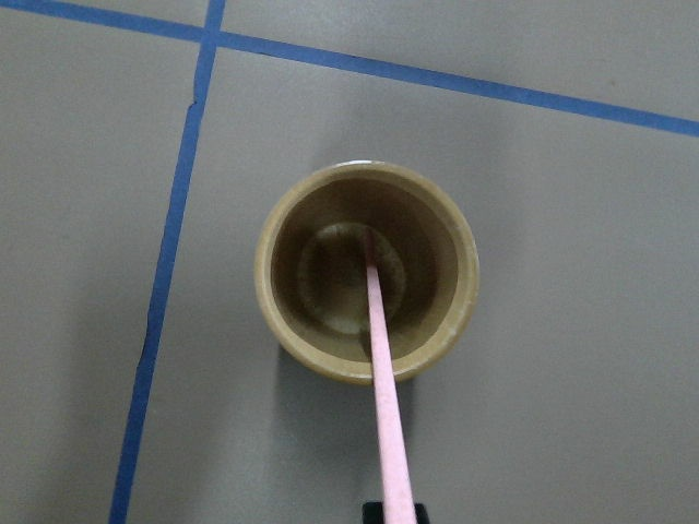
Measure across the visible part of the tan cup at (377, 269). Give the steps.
Real size ≈ 8.4 cm
Edge pixels: (255, 285), (476, 258)
Size in pixels = √((476 − 255)² + (285 − 258)²) = 223 px
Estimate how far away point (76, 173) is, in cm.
30.7
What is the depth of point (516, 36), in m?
0.328
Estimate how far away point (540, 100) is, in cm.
32.7
